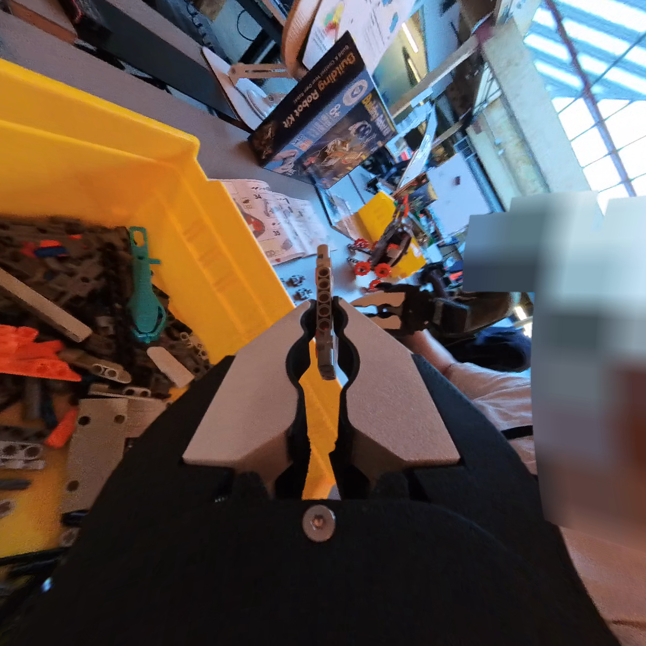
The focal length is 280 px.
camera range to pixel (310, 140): 20.3 inches
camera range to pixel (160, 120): 13.7 inches
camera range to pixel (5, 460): 5.4 inches
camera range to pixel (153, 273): 9.7 inches
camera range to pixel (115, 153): 7.0 inches
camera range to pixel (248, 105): 23.1 inches
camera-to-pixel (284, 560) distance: 1.8 inches
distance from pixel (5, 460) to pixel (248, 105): 26.8 inches
